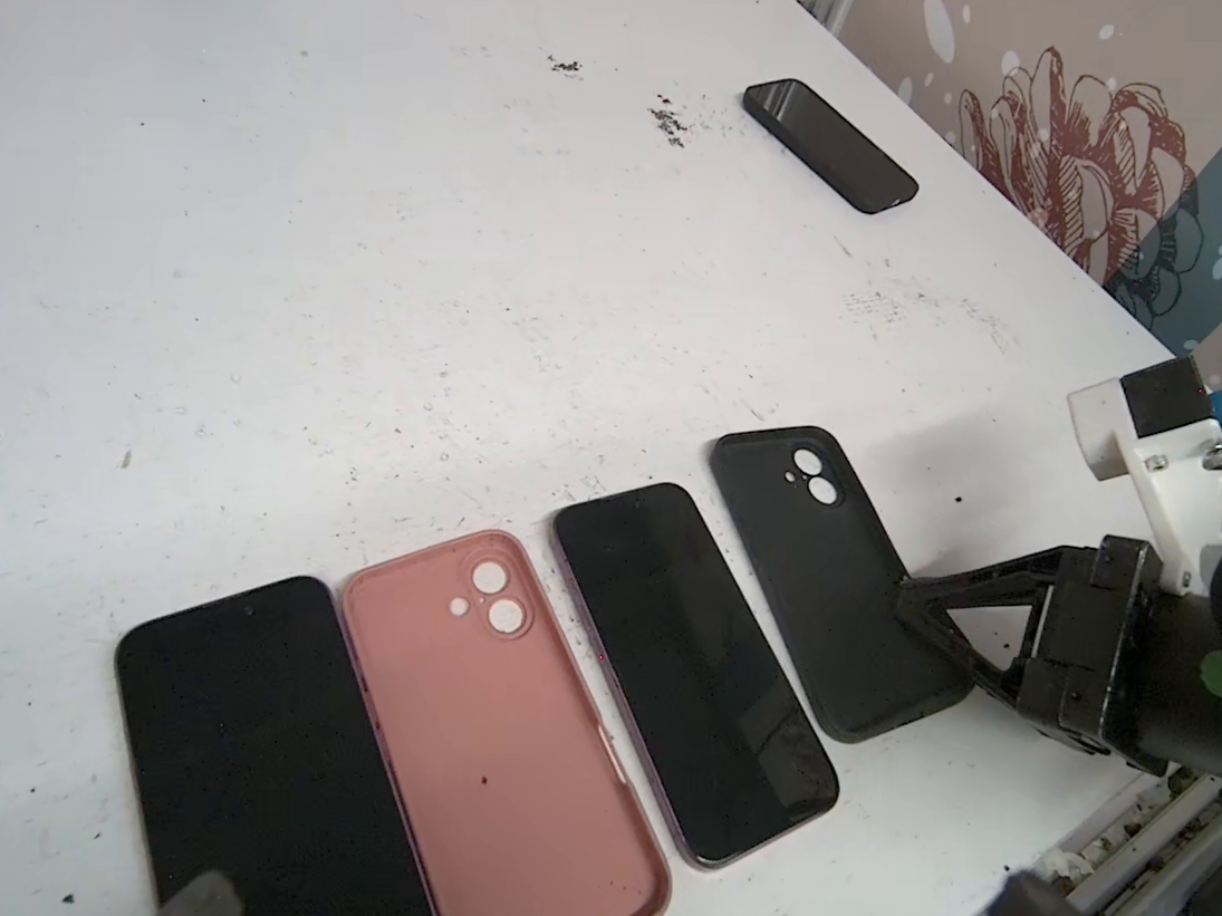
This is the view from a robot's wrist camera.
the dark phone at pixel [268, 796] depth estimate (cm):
24.2
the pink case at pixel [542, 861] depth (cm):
25.5
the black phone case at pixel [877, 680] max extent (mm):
152
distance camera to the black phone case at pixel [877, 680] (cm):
33.1
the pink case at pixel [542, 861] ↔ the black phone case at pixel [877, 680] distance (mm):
164
